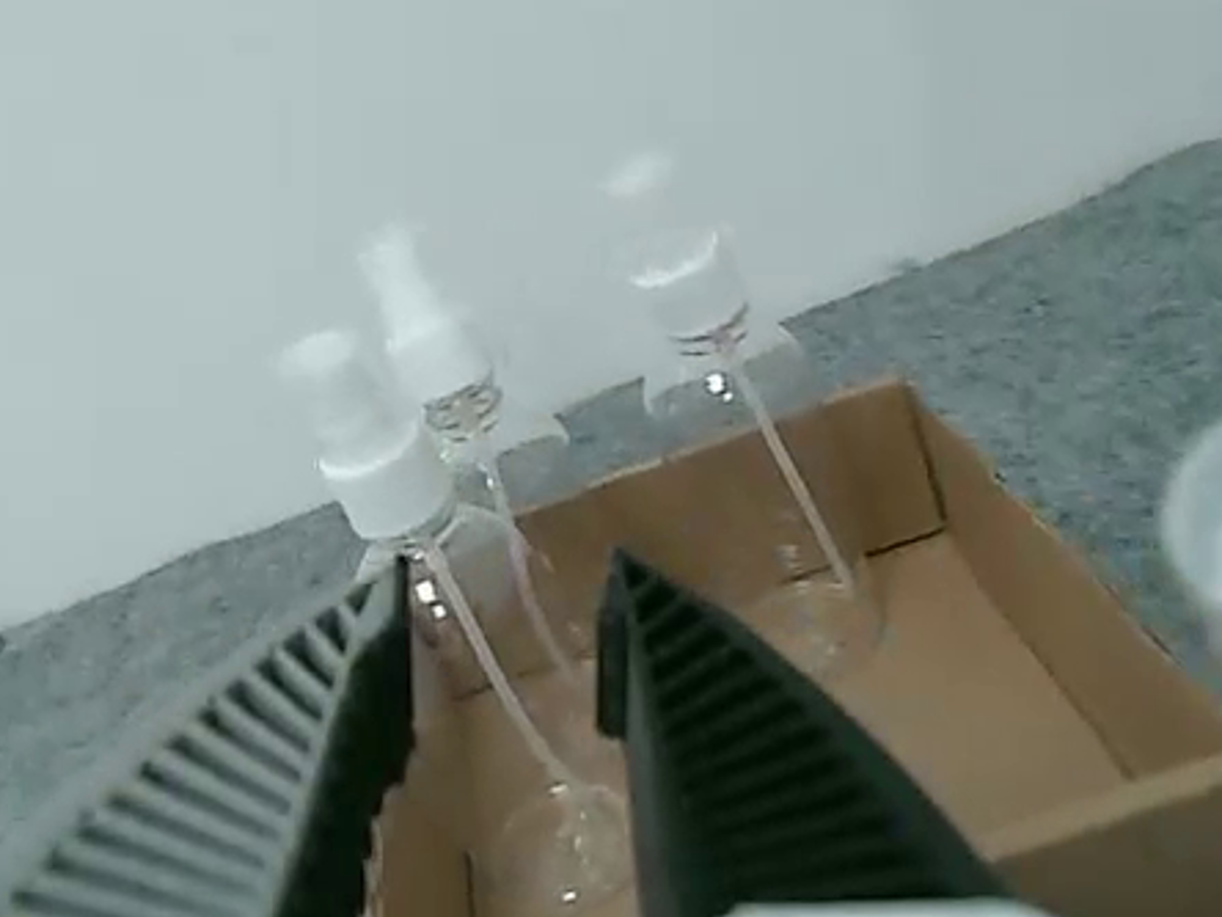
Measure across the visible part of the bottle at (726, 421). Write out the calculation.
Actual span ≈ 4.0 cm
Edges: (675, 447), (815, 378)
Span in pixels = √((815 - 675)² + (447 - 378)²) = 156 px
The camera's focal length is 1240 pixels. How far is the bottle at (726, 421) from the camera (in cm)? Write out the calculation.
Depth = focal length × actual span / span in pixels = 1240 × 4.0 / 156 = 31.8 cm
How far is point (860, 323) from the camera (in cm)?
48.9
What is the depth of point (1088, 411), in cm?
39.0
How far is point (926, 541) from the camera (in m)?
0.358
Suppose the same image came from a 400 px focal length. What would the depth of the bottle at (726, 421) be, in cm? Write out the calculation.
Depth = focal length × actual span / span in pixels = 400 × 4.0 / 156 = 10.3 cm
